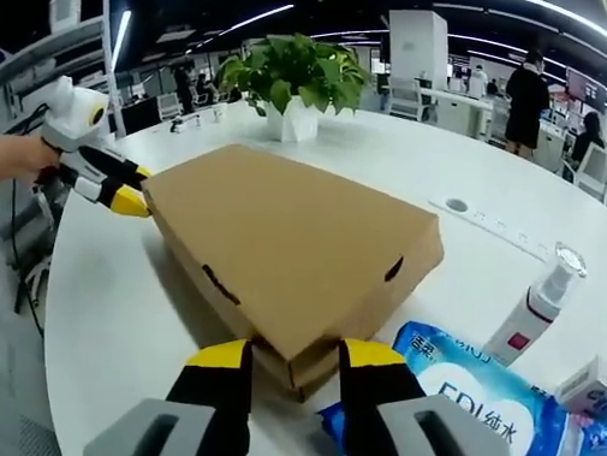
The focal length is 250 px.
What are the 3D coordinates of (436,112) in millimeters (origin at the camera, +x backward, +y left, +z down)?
(-2491, -1596, -1372)

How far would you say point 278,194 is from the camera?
20.6cm

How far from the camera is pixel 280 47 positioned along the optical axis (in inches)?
17.75

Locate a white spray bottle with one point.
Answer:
(531, 314)

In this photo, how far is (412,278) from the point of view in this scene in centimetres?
15.5

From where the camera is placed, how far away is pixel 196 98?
528.1 centimetres

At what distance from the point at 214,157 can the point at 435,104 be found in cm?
331.6

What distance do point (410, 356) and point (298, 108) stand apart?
0.592 m

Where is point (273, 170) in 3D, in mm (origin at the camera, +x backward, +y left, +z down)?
(-246, 30, -57)

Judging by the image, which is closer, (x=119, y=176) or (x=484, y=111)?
(x=119, y=176)

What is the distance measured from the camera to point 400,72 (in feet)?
14.216

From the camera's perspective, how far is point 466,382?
0.380 feet

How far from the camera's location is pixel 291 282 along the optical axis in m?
0.129

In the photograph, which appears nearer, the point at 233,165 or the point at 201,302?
the point at 201,302

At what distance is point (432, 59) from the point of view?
3772 mm

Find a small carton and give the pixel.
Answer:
[600,398]

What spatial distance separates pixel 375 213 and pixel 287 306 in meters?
0.096

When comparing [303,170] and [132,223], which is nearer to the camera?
[303,170]

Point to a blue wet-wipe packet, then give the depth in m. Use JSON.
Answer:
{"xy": [474, 398], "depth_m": 0.105}

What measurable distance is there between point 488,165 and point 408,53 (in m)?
5.216
